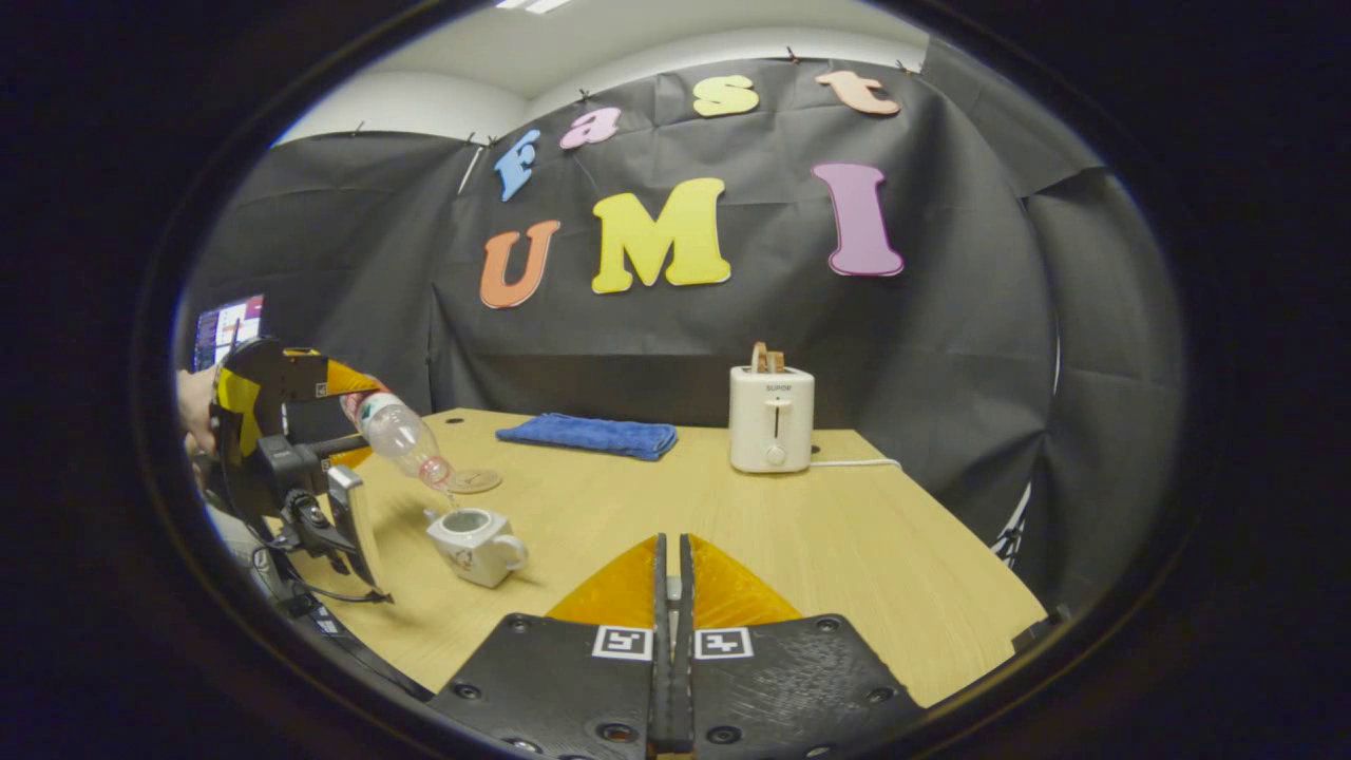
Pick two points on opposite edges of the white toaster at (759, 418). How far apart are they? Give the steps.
True size: about 12.2 cm
Endpoints: (730, 417), (812, 420)
Size in pixels = sqrt((812 - 730)^2 + (420 - 417)^2) = 82 px
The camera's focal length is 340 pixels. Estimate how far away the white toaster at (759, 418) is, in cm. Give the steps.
Distance = focal length * true size / size in pixels = 340 * 12.2 / 82 = 50.6 cm
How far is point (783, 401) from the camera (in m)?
0.454
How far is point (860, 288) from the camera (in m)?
0.567
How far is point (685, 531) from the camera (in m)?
0.329
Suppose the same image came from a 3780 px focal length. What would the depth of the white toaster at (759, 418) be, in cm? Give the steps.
Distance = focal length * true size / size in pixels = 3780 * 12.2 / 82 = 562.4 cm
